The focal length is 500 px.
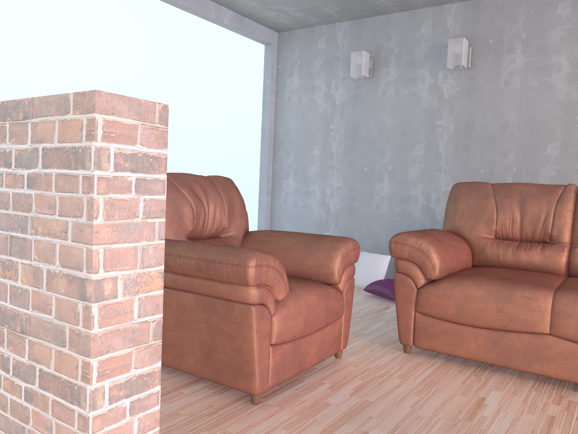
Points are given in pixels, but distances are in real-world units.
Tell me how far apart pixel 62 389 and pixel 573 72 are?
397 centimetres

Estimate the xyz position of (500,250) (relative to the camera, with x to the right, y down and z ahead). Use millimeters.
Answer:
(1257, 196, 2969)

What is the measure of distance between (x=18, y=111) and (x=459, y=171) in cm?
366

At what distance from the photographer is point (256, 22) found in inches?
194

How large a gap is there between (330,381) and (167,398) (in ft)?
2.38

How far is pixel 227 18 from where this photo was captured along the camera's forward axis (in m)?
4.59

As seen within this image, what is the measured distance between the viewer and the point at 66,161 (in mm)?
1113

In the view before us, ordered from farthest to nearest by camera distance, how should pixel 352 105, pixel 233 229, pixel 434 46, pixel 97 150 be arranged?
pixel 352 105
pixel 434 46
pixel 233 229
pixel 97 150

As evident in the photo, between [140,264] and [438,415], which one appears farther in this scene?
[438,415]

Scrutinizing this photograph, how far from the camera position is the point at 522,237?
9.89 feet

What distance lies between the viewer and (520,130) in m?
3.94

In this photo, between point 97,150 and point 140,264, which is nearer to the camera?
point 97,150

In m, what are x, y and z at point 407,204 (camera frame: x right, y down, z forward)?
(1.06, -0.11, 4.48)

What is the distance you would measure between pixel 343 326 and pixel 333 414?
644 millimetres

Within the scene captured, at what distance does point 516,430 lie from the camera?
6.16 feet

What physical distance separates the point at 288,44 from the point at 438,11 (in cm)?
156

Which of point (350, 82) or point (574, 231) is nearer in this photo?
point (574, 231)

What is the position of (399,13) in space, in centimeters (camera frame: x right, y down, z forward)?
(99, -181, 448)

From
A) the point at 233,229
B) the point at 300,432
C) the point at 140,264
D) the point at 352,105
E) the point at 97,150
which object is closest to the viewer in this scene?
the point at 97,150

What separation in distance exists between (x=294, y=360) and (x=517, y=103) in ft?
9.64

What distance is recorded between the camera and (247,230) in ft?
9.52

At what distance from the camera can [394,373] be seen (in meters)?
2.41

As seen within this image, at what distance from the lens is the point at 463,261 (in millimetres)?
2928
